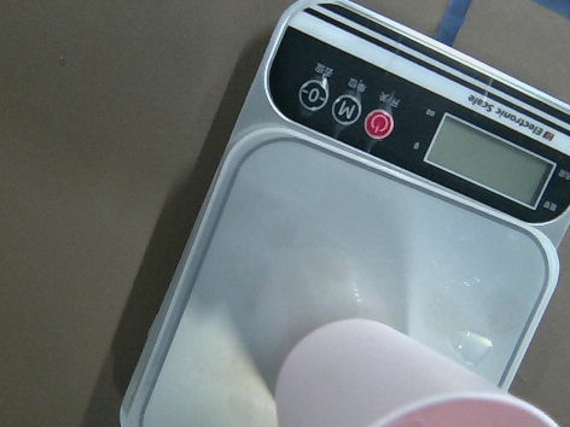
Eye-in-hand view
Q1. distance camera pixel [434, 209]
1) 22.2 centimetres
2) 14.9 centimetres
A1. 1

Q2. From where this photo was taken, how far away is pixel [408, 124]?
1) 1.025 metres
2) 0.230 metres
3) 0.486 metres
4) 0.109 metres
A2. 2

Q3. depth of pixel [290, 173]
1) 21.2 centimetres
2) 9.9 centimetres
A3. 1

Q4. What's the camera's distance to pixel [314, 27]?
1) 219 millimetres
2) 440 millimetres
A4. 1

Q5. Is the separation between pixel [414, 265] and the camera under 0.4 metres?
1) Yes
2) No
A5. 1

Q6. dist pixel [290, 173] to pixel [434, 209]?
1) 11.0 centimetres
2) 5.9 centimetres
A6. 2

